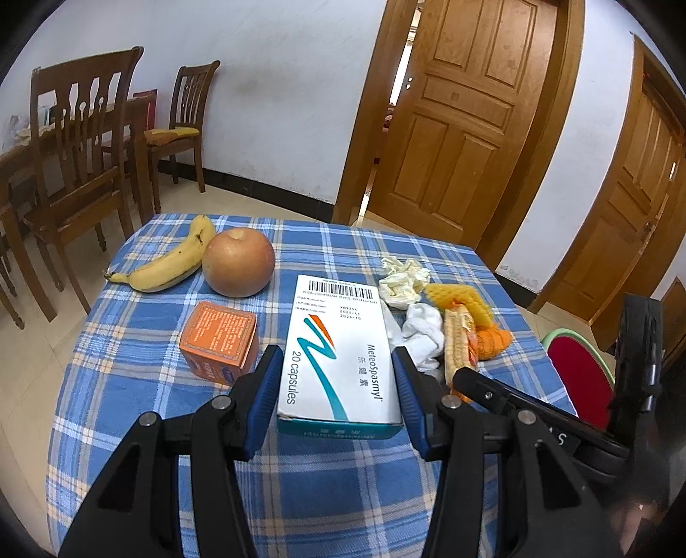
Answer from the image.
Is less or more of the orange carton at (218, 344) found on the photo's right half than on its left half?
Less.
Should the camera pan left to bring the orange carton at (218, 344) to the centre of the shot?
Yes.
